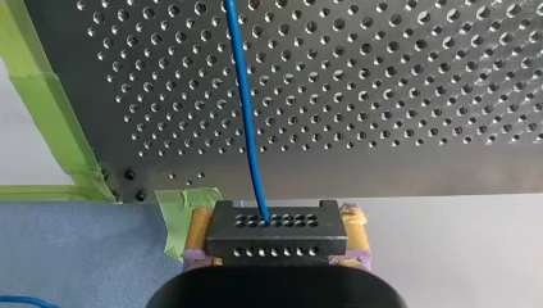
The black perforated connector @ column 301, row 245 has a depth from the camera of 10.9 centimetres.
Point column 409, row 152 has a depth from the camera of 34.9 centimetres.
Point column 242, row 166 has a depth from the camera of 37.4 centimetres.
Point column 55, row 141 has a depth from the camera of 37.0 centimetres.
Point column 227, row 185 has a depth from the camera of 39.1 centimetres.
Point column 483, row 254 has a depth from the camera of 44.0 centimetres.
